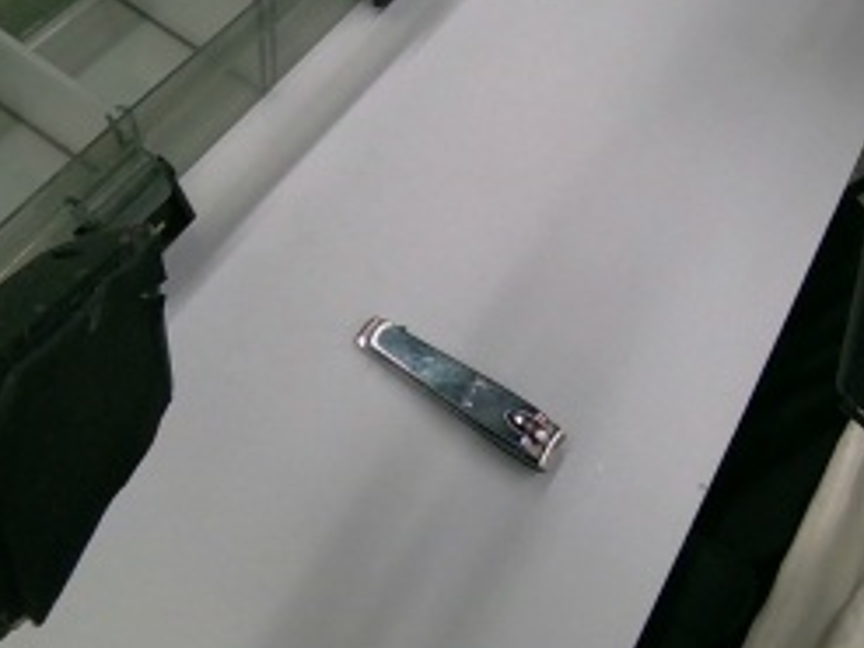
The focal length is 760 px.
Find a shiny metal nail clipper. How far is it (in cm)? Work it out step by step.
Pixel: (515, 425)
Edge pixels: (367, 327), (553, 451)
Span in pixels = √((553 − 367)² + (451 − 327)²) = 224 px
Physical span ≈ 5.6 cm
Distance from the camera = focal length × physical span ÷ span in pixels = 760 × 5.6 ÷ 224 = 19.0 cm
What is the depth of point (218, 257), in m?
0.20
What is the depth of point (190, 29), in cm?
21.9
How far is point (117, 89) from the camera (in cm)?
21.6
